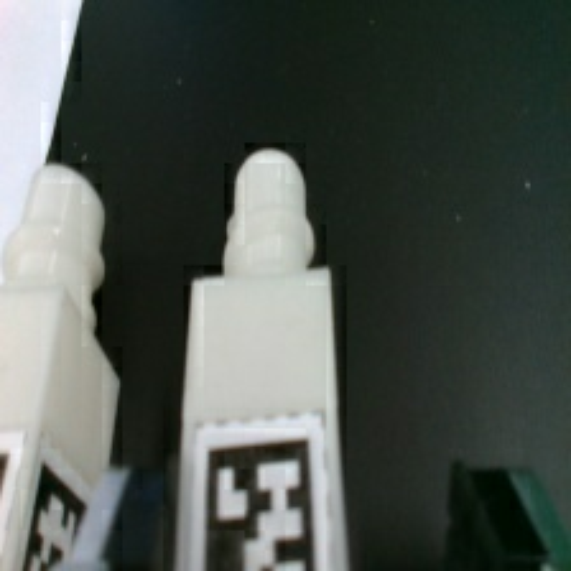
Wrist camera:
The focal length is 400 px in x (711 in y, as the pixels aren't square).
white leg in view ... Yes.
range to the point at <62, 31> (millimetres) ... 163
